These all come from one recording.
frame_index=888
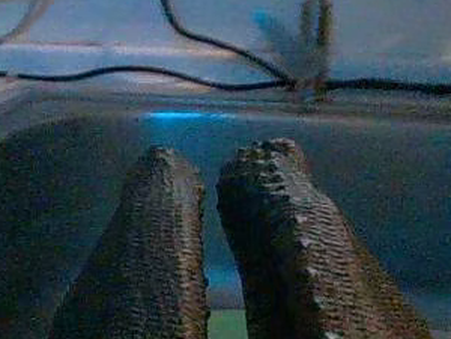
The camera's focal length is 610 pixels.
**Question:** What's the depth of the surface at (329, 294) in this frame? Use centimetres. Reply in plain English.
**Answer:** The depth is 6.7cm.

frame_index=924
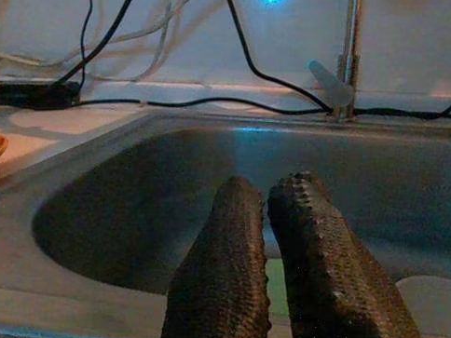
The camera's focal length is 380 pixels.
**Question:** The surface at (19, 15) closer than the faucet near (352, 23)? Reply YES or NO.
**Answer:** NO.

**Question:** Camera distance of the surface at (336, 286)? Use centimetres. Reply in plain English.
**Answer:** Somewhere near 6.2cm.

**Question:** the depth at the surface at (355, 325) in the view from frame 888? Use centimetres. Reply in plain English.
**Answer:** About 6.5cm.

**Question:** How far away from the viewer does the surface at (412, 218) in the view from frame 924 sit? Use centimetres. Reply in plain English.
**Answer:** 45.7cm or so.

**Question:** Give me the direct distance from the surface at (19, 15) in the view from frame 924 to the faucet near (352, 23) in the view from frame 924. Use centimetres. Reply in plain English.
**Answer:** About 49.3cm.

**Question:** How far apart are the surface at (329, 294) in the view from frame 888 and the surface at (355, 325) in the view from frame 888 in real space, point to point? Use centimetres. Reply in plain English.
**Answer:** Approximately 0.4cm.

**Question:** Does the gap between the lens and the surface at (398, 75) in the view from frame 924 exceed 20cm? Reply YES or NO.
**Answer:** YES.

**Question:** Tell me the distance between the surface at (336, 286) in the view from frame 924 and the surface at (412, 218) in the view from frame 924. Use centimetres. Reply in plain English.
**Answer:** They're about 45.0cm apart.

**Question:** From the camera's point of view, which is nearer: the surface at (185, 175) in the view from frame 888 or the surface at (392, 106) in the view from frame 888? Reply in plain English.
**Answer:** The surface at (185, 175) in the view from frame 888, it seems.

